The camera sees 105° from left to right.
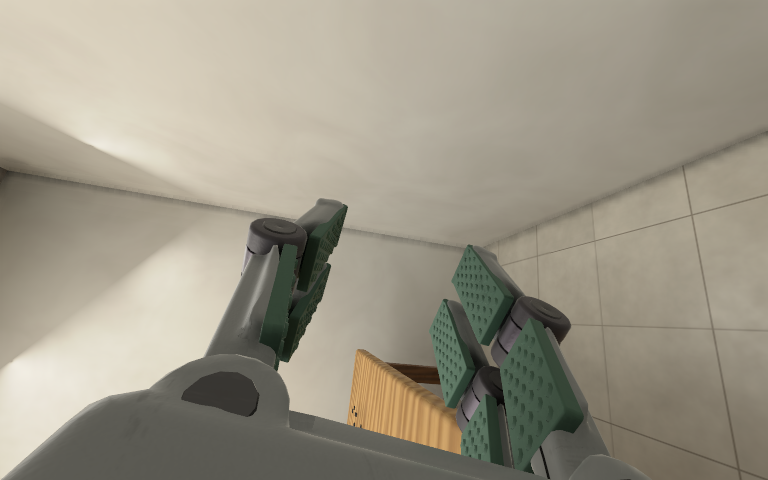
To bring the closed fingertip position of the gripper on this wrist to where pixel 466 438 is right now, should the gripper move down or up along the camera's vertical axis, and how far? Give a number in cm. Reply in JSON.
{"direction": "down", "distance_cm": 4.1}

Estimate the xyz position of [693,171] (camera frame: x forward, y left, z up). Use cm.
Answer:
(83.0, -86.1, 19.1)

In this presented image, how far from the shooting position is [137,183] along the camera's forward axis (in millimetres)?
1449

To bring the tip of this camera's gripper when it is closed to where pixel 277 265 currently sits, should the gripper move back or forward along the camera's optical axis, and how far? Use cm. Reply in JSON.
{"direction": "back", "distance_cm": 5.8}

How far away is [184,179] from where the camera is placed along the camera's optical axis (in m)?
1.34

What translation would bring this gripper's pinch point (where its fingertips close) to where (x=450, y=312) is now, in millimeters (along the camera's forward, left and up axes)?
(8, -27, -12)

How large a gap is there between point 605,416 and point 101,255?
2.21 meters

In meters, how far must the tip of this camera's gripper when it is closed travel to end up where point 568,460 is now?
0.08

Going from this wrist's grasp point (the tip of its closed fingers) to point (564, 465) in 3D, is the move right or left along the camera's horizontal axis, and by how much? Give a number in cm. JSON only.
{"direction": "right", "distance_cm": 2.7}

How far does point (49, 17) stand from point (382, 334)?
1.60m

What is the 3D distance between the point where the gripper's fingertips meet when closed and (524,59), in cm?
65.2

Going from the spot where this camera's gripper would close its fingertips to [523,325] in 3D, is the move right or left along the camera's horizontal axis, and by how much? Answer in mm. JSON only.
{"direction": "right", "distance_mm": 38}

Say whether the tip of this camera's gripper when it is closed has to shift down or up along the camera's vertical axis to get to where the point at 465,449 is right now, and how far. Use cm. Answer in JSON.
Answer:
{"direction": "down", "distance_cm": 4.3}

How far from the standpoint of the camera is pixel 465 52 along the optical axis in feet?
1.92

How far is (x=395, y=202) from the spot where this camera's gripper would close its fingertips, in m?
1.22

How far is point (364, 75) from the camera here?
666 millimetres

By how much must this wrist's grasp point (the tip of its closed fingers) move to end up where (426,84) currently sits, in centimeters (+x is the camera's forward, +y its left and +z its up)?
(54.5, -9.3, 37.1)

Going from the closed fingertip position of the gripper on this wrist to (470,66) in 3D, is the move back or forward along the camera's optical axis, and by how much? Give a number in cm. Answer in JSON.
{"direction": "forward", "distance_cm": 48.7}

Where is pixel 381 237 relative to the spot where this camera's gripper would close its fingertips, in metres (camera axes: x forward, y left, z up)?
(1.690, 0.018, 0.036)

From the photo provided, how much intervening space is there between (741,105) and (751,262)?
353 millimetres
